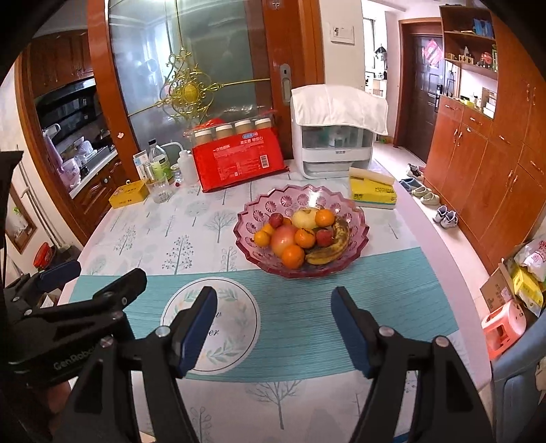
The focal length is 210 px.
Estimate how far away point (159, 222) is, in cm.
58.3
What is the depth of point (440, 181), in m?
1.584
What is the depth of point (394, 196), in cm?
49.7
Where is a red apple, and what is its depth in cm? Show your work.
Position in the image: (283, 235)
Endpoints: (271, 248), (295, 227)
Size in pixels = sqrt((295 - 271)**2 + (248 - 227)**2) = 32 px
True size ~ 6.4 cm
Distance = focal length * true size / size in pixels = 210 * 6.4 / 32 = 42.0 cm
